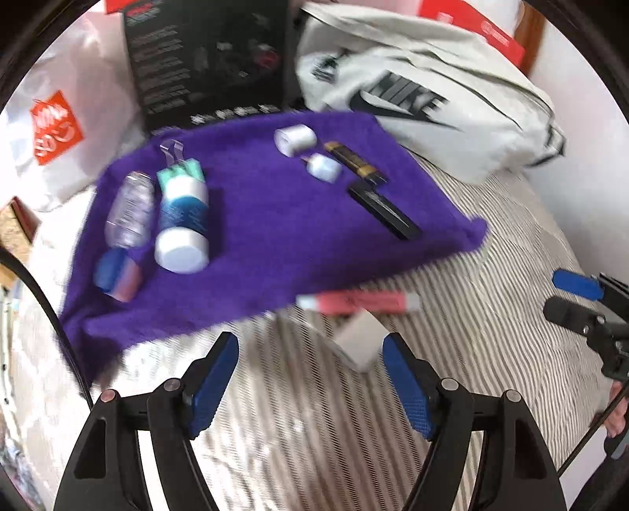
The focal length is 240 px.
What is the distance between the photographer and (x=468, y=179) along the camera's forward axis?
258 millimetres

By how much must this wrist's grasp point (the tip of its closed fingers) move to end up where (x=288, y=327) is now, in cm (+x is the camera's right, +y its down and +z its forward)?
(-1.5, 0.2, 3.1)

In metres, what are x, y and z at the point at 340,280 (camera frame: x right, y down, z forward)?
(0.019, 0.005, 0.151)

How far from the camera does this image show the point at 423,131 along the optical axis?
0.237 m

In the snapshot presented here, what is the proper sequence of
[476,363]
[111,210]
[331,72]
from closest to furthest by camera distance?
[476,363], [111,210], [331,72]

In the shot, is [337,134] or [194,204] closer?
[194,204]

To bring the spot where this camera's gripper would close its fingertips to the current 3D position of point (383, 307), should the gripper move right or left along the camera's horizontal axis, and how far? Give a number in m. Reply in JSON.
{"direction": "right", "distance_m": 0.051}

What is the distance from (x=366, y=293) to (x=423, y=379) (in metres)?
0.094

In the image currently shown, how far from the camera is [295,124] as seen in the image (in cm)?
24.3

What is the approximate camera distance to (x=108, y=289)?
12.5cm

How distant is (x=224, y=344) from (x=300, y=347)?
6.9cm

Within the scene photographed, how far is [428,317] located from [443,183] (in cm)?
18.8

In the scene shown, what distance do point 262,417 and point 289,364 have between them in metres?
0.040

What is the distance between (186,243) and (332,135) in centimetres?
21.7

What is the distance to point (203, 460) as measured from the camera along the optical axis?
109 millimetres

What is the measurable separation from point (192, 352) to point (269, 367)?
0.181 ft

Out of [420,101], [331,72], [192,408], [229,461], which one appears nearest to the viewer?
[192,408]

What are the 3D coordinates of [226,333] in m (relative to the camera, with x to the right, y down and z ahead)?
(-0.039, 0.028, 0.104)

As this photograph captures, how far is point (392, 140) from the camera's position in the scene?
230mm

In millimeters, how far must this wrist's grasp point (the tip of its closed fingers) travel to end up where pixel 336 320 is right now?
40

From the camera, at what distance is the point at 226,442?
0.119 meters

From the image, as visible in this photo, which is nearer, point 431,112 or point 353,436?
point 353,436

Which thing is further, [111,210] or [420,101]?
[420,101]

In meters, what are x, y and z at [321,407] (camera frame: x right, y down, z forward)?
(0.007, 0.085, 0.137)

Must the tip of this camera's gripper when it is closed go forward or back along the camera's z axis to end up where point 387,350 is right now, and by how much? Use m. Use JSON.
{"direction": "back", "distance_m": 0.025}

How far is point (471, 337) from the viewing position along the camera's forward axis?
0.164 meters

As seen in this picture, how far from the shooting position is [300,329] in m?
0.161
